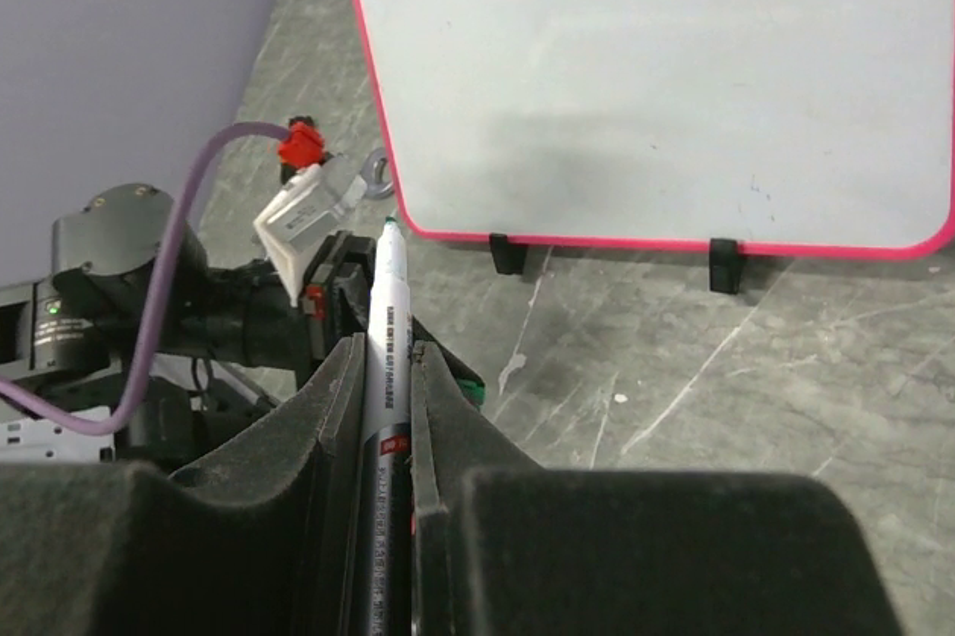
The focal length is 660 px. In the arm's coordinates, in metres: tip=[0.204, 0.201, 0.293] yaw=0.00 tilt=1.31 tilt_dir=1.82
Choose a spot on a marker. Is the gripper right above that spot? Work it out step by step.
Marker: pixel (383, 545)
Spot straight below the gripper: (775, 434)
Offset right in the image ≈ 0.027 m (measured parallel to the ground, though from here the point appears left of the landing spot)
Offset up in the image ≈ -0.038 m
Image right, in the arm's axes = (cos(yaw), sin(yaw)) = (cos(0.00), sin(0.00)) = (1.000, 0.000)
Image up, in the arm's axes = (-sin(yaw), cos(yaw)) = (0.000, 1.000)
Move = offset right · image right + offset up · image up = 0.027 · (1.000, 0.000) + (-0.038) · (0.000, 1.000) = (0.027, -0.038) m
New position = tip + move = (0.204, 0.201) + (0.027, -0.038) = (0.231, 0.163) m
Length of the move = √(0.027² + (-0.038)²) = 0.047 m
Lined up (within 0.02 m)? 0.047 ≥ 0.02, so no
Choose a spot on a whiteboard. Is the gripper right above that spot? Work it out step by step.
Whiteboard: pixel (674, 75)
Spot straight below the gripper: (775, 434)
Offset right in the image ≈ 0.006 m (measured parallel to the ground, though from here the point appears left of the landing spot)
Offset up in the image ≈ 0.174 m
Image right, in the arm's axes = (cos(yaw), sin(yaw)) = (cos(0.00), sin(0.00)) = (1.000, 0.000)
Image up, in the arm's axes = (-sin(yaw), cos(yaw)) = (0.000, 1.000)
Move = offset right · image right + offset up · image up = 0.006 · (1.000, 0.000) + 0.174 · (0.000, 1.000) = (0.006, 0.174) m
New position = tip + move = (0.204, 0.201) + (0.006, 0.174) = (0.210, 0.375) m
Length of the move = √(0.006² + 0.174²) = 0.174 m
Lined up (within 0.02 m)? 0.174 ≥ 0.02, so no
